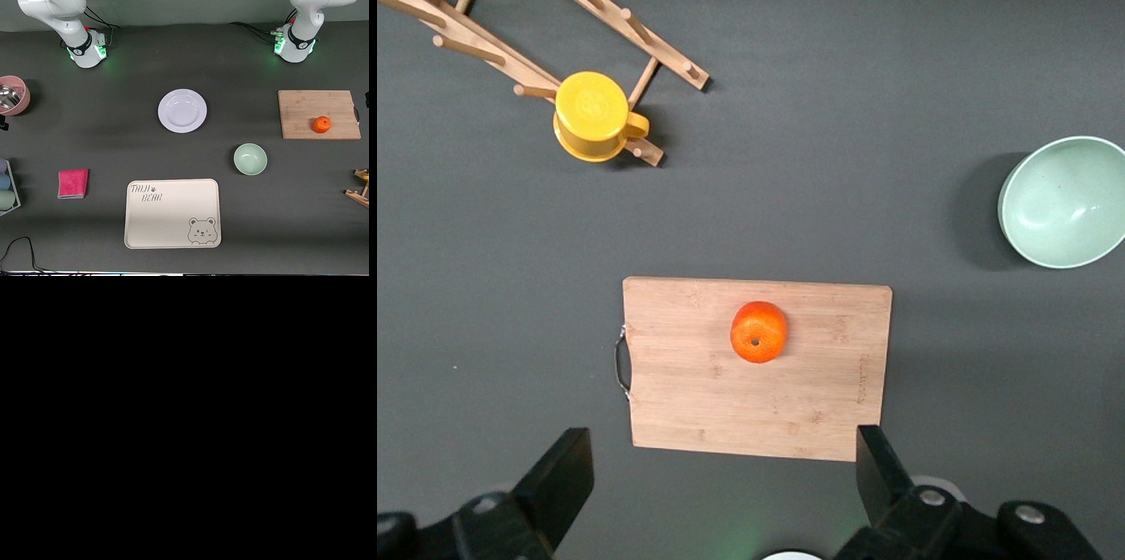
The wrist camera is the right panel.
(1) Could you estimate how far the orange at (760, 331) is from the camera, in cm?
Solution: 51
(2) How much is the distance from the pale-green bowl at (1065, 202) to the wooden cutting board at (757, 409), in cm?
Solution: 44
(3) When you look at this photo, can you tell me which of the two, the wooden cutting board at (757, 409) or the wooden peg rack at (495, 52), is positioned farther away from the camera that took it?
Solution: wooden cutting board
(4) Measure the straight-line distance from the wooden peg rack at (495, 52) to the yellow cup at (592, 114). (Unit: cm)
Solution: 15
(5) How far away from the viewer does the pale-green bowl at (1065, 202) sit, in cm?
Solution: 50
